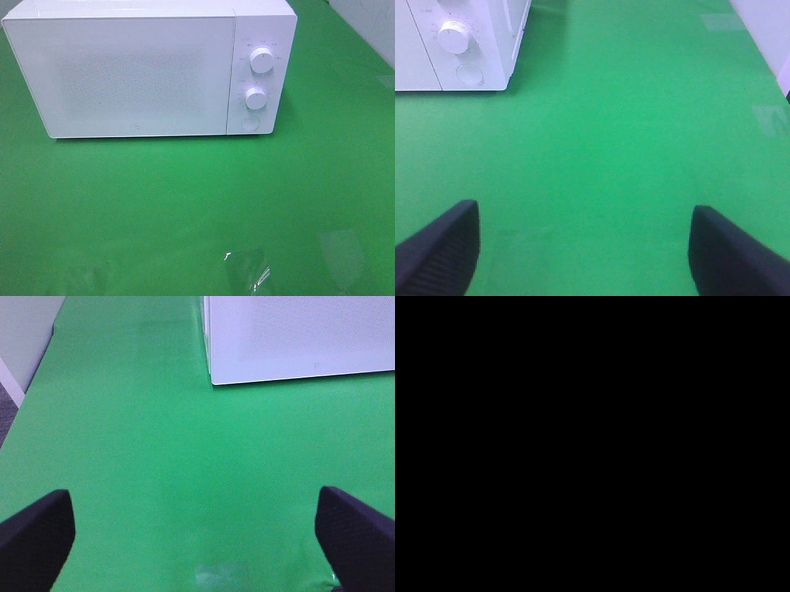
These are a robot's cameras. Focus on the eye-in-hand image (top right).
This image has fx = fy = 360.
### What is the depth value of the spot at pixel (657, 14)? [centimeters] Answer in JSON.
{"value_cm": 67.3}

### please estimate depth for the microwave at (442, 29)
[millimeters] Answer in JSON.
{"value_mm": 427}

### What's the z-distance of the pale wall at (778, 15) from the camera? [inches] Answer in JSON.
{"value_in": 21.3}

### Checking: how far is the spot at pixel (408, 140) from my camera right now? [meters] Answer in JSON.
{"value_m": 0.479}

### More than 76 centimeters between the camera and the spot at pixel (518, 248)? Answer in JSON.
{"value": false}

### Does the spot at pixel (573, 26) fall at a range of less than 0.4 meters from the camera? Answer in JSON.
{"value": false}

